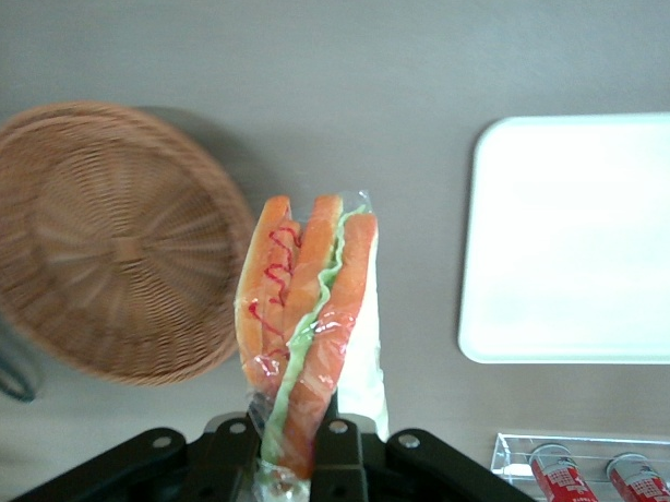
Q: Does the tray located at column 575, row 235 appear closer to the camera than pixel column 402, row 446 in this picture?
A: no
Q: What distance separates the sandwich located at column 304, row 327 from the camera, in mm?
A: The camera is 125 mm from the sandwich located at column 304, row 327.
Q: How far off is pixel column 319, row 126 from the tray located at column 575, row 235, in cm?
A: Roughly 27.8 cm.
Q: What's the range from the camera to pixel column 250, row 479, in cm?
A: Roughly 9.8 cm from the viewpoint.
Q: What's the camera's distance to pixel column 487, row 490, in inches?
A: The camera is 3.5 in from pixel column 487, row 490.
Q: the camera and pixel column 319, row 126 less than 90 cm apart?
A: yes
